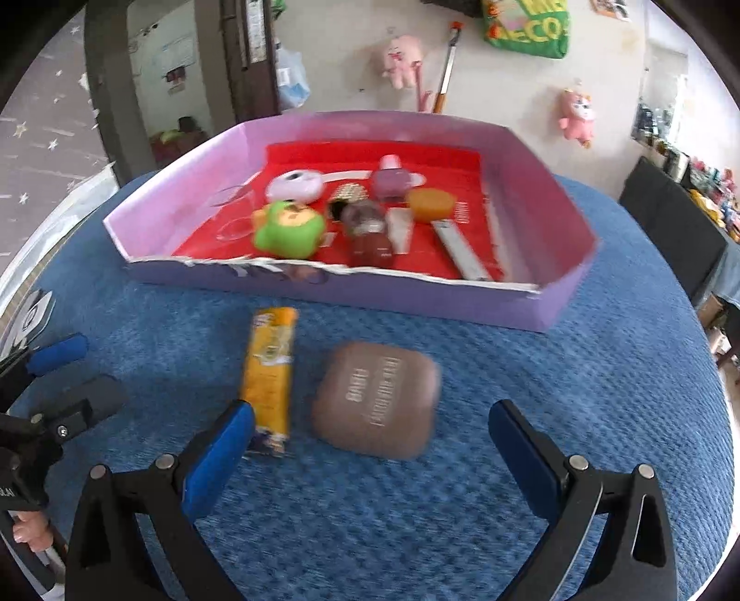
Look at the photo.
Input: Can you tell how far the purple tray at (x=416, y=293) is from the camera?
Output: It's about 5.1 in away.
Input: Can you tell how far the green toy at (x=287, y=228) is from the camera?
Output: It's about 6.1 in away.
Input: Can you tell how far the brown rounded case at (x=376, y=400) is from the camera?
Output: It's about 4.2 in away.
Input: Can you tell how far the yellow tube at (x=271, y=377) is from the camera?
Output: It's about 4.8 in away.
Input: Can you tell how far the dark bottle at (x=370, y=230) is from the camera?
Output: It's about 6.6 in away.
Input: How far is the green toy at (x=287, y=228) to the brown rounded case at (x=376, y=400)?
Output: approx 4.4 in
